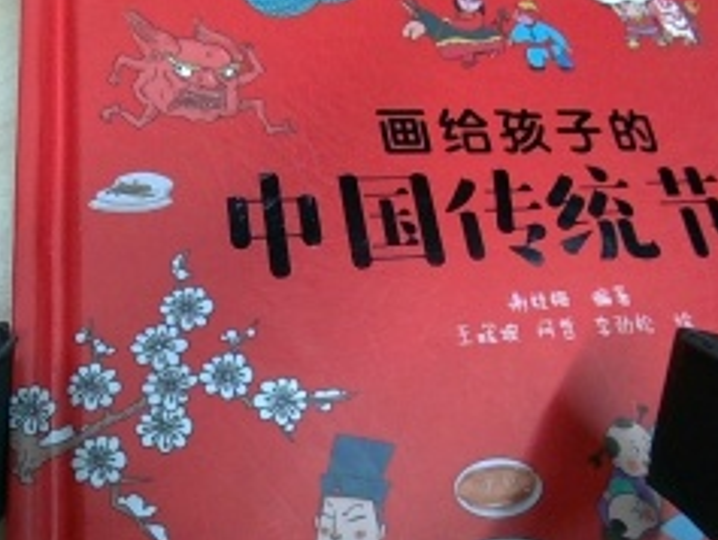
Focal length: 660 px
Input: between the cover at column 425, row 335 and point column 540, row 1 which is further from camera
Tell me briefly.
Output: Probably point column 540, row 1.
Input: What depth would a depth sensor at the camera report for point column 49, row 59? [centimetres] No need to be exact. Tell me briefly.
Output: Approximately 10 cm.
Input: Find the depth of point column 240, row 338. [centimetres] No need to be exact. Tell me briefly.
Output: I'd say 9 cm.
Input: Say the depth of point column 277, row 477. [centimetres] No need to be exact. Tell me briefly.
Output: About 8 cm.
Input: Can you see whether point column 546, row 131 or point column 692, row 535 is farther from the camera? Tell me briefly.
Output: It would be point column 546, row 131.
